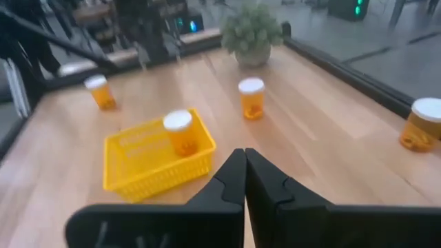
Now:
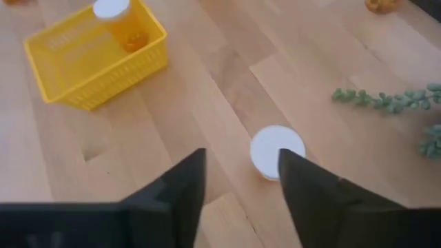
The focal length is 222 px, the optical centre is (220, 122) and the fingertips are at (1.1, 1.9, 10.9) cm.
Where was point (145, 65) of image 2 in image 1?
[191, 170]
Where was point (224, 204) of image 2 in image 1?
out of view
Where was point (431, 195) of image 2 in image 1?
out of view
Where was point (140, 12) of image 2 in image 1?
[197, 127]
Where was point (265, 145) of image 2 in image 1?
out of view
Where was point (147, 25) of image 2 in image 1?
[200, 138]
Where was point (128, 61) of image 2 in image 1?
[180, 164]
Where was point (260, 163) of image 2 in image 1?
out of view
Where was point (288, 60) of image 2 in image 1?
[323, 183]
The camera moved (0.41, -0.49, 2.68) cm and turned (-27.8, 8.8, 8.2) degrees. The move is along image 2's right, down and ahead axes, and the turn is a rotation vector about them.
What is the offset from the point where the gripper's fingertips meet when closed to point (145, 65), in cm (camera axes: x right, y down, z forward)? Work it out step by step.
In image 1: (191, 170)
Lens distortion: small
Without the rotation = (191, 170) rotated by (27.8, -8.8, -8.2) degrees = (154, 66)
Disparity in x = 154 - 145 = 9 px, too small to triangulate
Estimated depth ~ 26.5 cm
Right of the camera = (x - centre x) * depth / focal length = (145 - 220) * 26.5 / 222 = -9.0 cm
Down from the camera = (y - centre y) * depth / focal length = (65 - 122) * 26.5 / 222 = -6.8 cm
From the fingertips = (right, down, depth) - fingertips = (-9.0, -6.8, 26.5) - (1.1, 1.9, 10.9) = (-10.1, -8.7, 15.6) cm
If I closed now, would that point be between the fingertips? no
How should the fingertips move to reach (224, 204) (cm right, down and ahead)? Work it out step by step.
In image 1: out of view, so can't triangulate
Estimated depth ~ 21.2 cm
Right of the camera = (x - centre x) * depth / focal length = (224 - 220) * 21.2 / 222 = 0.4 cm
Down from the camera = (y - centre y) * depth / focal length = (204 - 122) * 21.2 / 222 = 7.8 cm
From the fingertips = (right, down, depth) - fingertips = (0.4, 7.8, 21.2) - (1.1, 1.9, 10.9) = (-0.7, 5.9, 10.3) cm
If I closed now, would that point be between the fingertips? no
